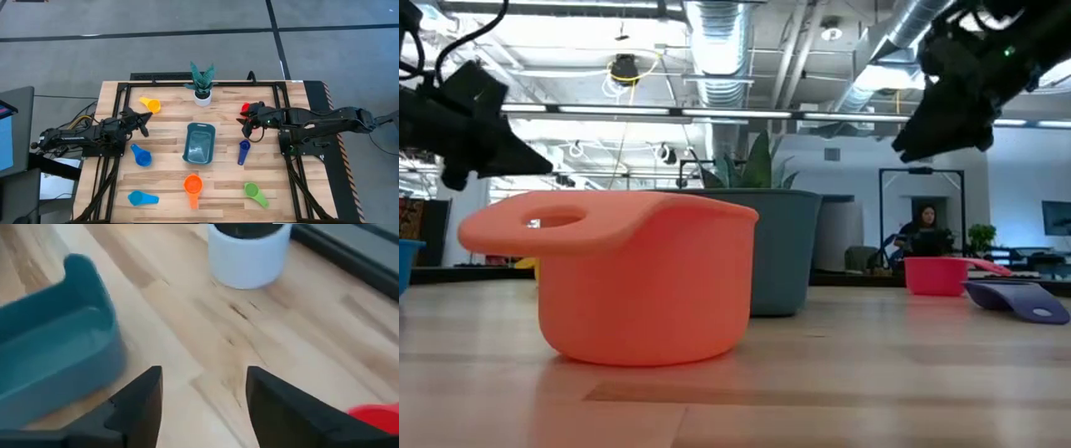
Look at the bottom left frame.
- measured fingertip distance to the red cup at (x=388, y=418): 18.1 cm
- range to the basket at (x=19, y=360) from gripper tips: 29.5 cm
